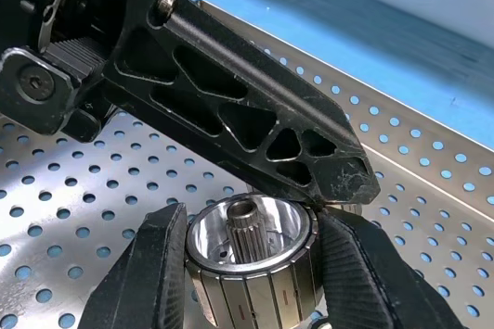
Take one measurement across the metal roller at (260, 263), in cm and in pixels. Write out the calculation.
True span ≈ 3.0 cm
Edges: (188, 270), (317, 259)
Apparent span = √((317 − 188)² + (270 − 259)²) = 129 px
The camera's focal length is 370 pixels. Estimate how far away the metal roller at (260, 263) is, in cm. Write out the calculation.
Distance from the camera = focal length × true span ÷ apparent span = 370 × 3.0 ÷ 129 = 8.6 cm
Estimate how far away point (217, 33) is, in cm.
7.2
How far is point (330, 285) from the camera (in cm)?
8.5
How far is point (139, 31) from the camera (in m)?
0.071
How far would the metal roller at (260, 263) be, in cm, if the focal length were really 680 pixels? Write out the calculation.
Distance from the camera = focal length × true span ÷ apparent span = 680 × 3.0 ÷ 129 = 15.8 cm
